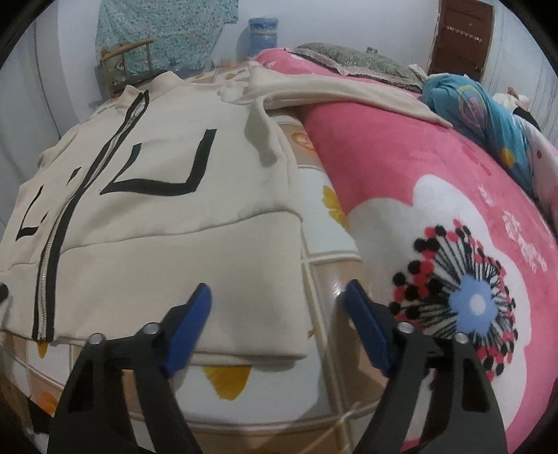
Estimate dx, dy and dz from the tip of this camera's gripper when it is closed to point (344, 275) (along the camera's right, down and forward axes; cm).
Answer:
(4.2, -0.8, 0.1)

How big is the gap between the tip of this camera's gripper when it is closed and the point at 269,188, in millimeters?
70

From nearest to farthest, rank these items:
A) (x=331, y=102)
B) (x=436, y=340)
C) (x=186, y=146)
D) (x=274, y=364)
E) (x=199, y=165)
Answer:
(x=436, y=340)
(x=274, y=364)
(x=199, y=165)
(x=186, y=146)
(x=331, y=102)

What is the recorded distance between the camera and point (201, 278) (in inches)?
4.90

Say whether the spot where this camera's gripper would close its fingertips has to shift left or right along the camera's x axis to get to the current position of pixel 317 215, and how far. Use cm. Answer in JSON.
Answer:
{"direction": "right", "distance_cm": 2.9}

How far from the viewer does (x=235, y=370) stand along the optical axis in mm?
102

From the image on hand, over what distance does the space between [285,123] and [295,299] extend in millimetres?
223

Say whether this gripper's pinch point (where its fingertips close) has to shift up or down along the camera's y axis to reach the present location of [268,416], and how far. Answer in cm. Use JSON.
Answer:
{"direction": "down", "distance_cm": 6.3}

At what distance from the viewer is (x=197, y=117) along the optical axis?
0.958 ft

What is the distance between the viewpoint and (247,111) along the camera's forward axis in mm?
250

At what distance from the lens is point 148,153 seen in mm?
222

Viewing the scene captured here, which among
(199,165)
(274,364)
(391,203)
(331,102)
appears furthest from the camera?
(331,102)

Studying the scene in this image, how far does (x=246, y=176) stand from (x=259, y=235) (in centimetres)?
6.7

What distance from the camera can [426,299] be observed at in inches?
4.37

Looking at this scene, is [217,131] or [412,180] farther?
[217,131]

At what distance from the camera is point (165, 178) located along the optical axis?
7.54 inches

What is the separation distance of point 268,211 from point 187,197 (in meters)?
0.09

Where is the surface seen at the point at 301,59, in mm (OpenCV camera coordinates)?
(76, -525, 499)

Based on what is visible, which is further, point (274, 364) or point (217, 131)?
point (217, 131)

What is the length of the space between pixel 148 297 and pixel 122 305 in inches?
0.90

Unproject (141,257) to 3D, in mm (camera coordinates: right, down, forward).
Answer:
(-103, 20, 140)

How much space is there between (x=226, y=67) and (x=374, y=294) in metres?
0.67

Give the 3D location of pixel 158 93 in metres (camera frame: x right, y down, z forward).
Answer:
(-0.265, -0.309, 0.353)

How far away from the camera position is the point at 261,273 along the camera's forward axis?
0.380ft

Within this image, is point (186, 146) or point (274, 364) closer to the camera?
point (274, 364)

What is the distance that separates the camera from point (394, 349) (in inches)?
2.42

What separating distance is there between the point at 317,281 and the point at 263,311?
4.0 cm
